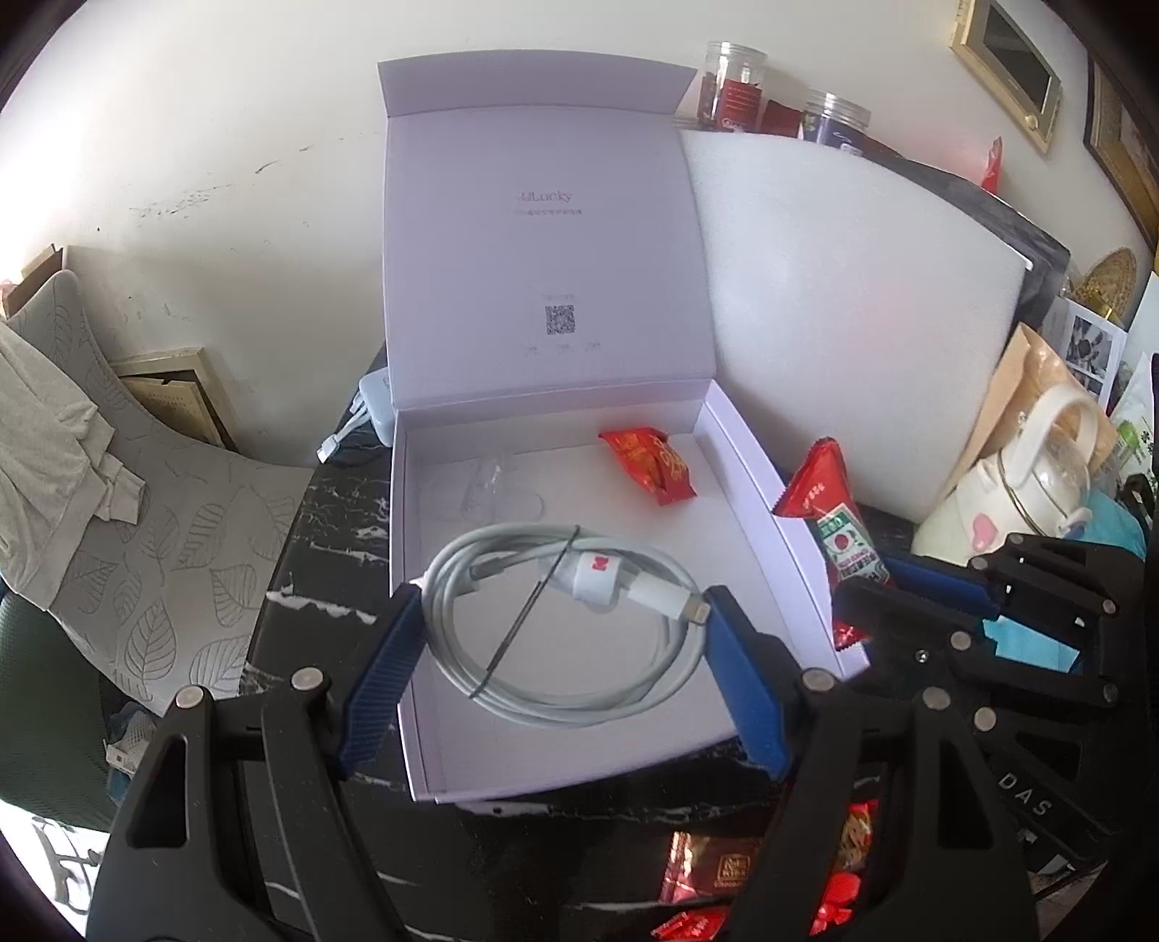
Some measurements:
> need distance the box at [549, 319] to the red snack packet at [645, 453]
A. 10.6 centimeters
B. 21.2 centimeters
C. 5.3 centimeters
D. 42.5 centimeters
A.
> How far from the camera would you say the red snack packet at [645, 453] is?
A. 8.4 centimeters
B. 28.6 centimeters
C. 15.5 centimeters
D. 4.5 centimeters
B.
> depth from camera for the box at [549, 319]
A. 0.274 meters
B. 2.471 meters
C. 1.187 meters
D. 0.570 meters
A.
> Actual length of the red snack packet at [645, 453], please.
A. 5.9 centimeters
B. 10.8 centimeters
A.
